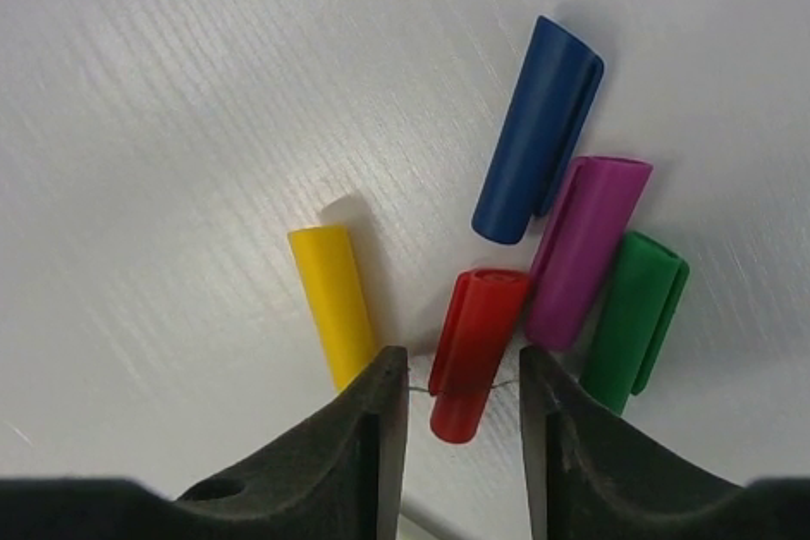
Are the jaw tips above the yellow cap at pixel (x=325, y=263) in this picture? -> No.
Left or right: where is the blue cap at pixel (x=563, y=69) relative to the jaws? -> Right.
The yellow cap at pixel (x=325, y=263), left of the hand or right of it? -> Left.
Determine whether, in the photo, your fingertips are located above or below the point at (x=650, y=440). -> Above.
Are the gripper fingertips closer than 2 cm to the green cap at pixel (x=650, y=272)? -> No.
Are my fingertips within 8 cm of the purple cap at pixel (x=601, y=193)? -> Yes.
